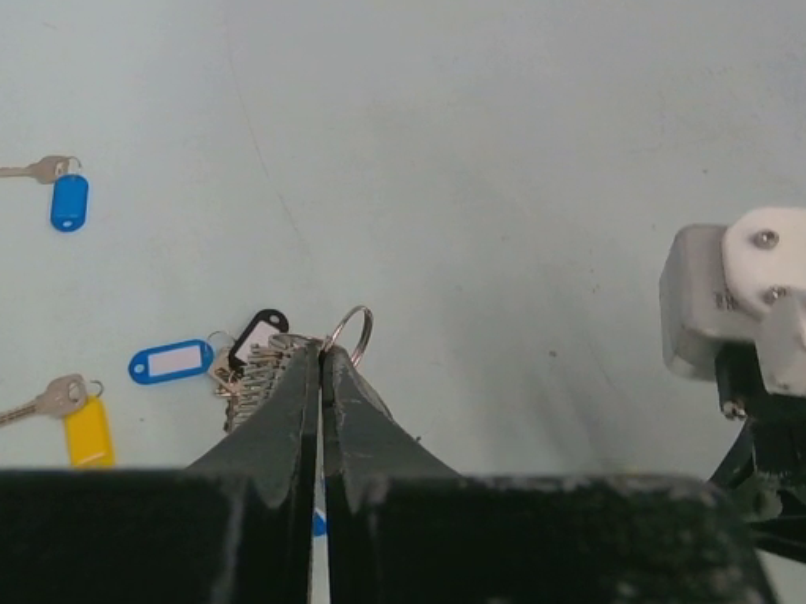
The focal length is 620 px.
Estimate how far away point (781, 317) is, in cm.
14.7
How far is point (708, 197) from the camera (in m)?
0.44
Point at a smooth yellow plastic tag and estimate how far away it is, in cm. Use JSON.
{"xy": [87, 429], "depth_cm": 32.9}
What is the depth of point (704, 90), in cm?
50.3
